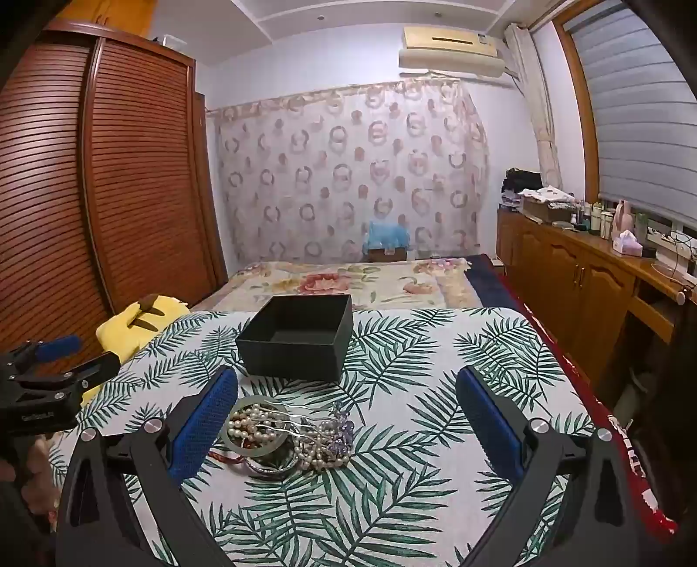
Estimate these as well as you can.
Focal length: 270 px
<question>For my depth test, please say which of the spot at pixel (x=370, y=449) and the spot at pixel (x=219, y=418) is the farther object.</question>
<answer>The spot at pixel (x=370, y=449).</answer>
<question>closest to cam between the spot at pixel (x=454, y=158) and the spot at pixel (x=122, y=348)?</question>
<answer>The spot at pixel (x=122, y=348).</answer>
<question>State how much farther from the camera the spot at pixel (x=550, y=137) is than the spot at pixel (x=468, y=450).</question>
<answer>Roughly 111.1 centimetres.</answer>
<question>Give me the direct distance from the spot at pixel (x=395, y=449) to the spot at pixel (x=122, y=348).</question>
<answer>Roughly 69.3 centimetres.</answer>
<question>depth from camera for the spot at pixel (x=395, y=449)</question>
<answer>Roughly 21.4 centimetres.</answer>
